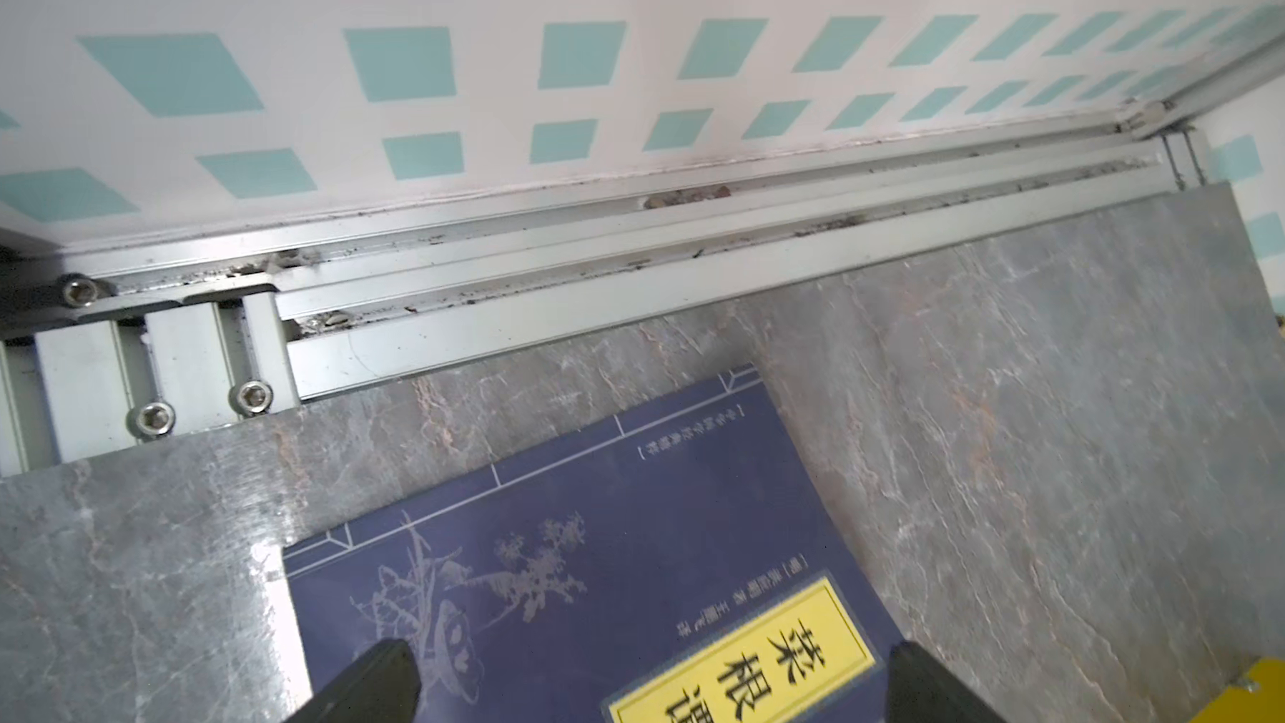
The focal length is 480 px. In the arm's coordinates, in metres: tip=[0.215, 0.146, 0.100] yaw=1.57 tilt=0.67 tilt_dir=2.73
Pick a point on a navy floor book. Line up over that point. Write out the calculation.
Navy floor book: pixel (630, 600)
Where the gripper would land: (574, 586)
Offset right in the picture ~ 0.020 m
Offset up in the picture ~ -0.005 m
Picture right, in the arm's axes = (cos(yaw), sin(yaw)) = (cos(1.57), sin(1.57)) = (0.001, 1.000)
Picture up, in the arm's axes = (-sin(yaw), cos(yaw)) = (-1.000, 0.001)
Move = offset right * picture right + offset up * picture up = 0.020 * (0.001, 1.000) + (-0.005) * (-1.000, 0.001) = (0.005, 0.020) m
New position = tip + move = (0.215, 0.146) + (0.005, 0.020) = (0.220, 0.166) m
Length of the move = sqrt(0.005**2 + 0.020**2) = 0.021 m
Lined up before the move (within 0.02 m)? 0.021 >= 0.02, so no
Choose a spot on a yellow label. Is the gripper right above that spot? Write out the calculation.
Yellow label: pixel (739, 689)
Where the gripper would land: (574, 586)
Offset right in the picture ~ 0.055 m
Offset up in the picture ~ -0.033 m
Picture right, in the arm's axes = (cos(yaw), sin(yaw)) = (cos(1.57), sin(1.57)) = (0.001, 1.000)
Picture up, in the arm's axes = (-sin(yaw), cos(yaw)) = (-1.000, 0.001)
Move = offset right * picture right + offset up * picture up = 0.055 * (0.001, 1.000) + (-0.033) * (-1.000, 0.001) = (0.033, 0.055) m
New position = tip + move = (0.215, 0.146) + (0.033, 0.055) = (0.248, 0.201) m
Length of the move = sqrt(0.033**2 + 0.055**2) = 0.064 m
Lined up (within 0.02 m)? 0.064 >= 0.02, so no
